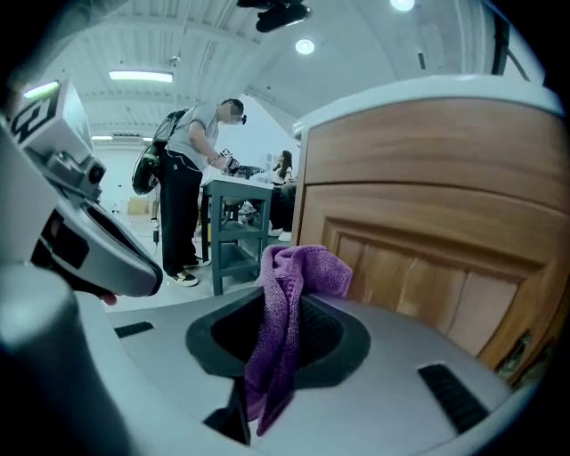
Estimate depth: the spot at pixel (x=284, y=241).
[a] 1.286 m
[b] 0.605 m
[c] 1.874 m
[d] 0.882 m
a
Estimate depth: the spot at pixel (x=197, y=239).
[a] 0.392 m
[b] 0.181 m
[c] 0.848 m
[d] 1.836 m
d
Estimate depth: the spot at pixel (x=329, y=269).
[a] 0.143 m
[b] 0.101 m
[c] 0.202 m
b
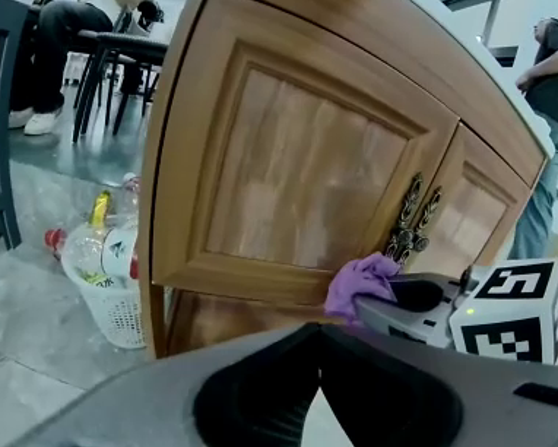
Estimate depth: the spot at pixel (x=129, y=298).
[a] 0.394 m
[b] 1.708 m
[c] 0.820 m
a
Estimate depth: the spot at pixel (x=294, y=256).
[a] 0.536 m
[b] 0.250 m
b
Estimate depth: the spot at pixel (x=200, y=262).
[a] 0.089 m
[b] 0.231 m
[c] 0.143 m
b
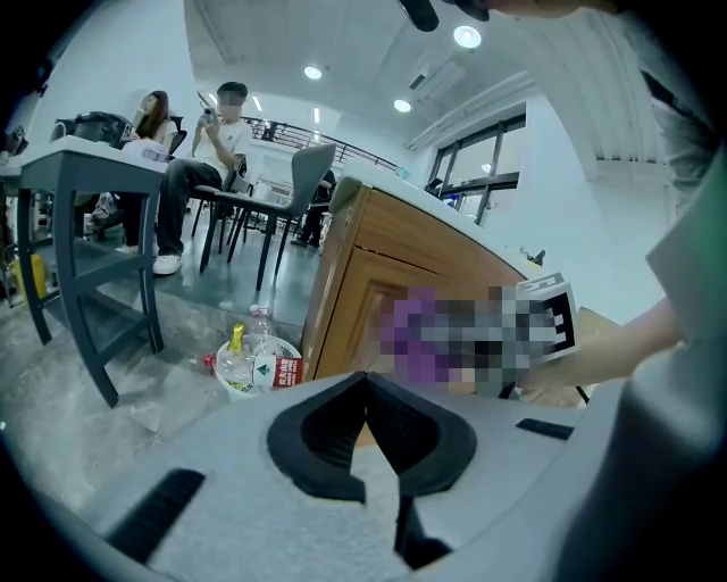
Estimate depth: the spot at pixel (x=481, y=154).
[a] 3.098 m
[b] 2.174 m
a
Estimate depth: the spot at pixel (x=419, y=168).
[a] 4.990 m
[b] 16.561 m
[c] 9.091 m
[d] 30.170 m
a
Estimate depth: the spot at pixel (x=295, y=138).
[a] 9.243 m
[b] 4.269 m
b
